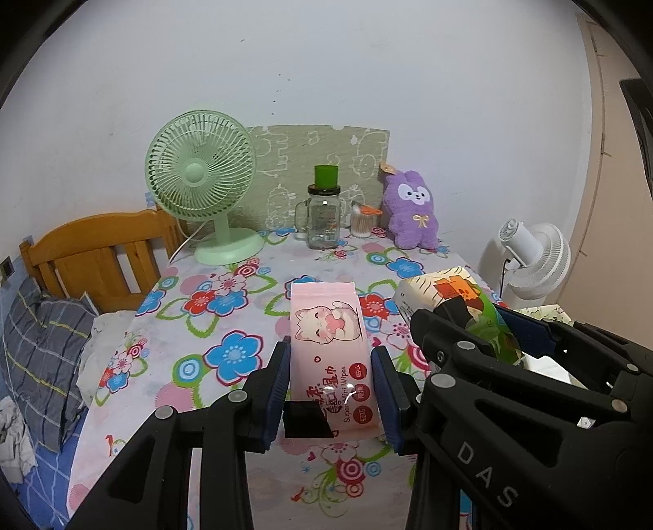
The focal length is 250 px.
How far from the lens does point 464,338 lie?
0.289ft

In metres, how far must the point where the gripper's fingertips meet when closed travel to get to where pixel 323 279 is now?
0.343

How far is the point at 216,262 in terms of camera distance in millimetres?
506

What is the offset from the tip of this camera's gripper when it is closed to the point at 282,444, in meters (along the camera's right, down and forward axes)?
(-0.047, 0.128, 0.085)

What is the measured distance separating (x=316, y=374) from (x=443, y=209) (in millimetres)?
751

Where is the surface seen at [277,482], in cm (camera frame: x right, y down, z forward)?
(-4.9, 18.7, 18.1)

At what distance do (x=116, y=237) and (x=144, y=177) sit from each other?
0.208 m

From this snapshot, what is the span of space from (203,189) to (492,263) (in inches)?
39.18

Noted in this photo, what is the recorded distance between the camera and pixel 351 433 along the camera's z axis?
0.097m

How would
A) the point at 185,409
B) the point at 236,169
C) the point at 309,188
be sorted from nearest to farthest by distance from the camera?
the point at 185,409 → the point at 236,169 → the point at 309,188

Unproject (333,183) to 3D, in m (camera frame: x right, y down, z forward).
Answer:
(0.008, -0.217, 0.505)

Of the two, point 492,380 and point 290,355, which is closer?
point 492,380

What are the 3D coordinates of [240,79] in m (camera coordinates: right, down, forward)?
(-0.216, -0.503, 0.432)

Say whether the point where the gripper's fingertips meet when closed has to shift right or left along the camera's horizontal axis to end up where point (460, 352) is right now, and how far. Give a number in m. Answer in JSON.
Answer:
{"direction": "right", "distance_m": 0.044}

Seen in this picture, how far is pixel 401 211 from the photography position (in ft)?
1.896

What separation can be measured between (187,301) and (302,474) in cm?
34.4

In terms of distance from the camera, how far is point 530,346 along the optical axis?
0.098 m

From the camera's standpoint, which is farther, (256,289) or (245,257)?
(245,257)

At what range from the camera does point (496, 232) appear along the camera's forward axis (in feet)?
2.557

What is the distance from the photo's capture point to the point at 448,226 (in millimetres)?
744

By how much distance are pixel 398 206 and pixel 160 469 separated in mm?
630

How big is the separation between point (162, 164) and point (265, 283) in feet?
0.992

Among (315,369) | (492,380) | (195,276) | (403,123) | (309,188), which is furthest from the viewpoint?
(403,123)

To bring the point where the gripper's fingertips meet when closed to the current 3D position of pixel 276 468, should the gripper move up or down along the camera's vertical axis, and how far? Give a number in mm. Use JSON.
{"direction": "down", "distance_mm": 143}

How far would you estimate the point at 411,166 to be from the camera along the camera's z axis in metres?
0.626

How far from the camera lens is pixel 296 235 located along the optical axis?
2.086ft

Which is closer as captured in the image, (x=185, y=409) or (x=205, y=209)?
(x=185, y=409)
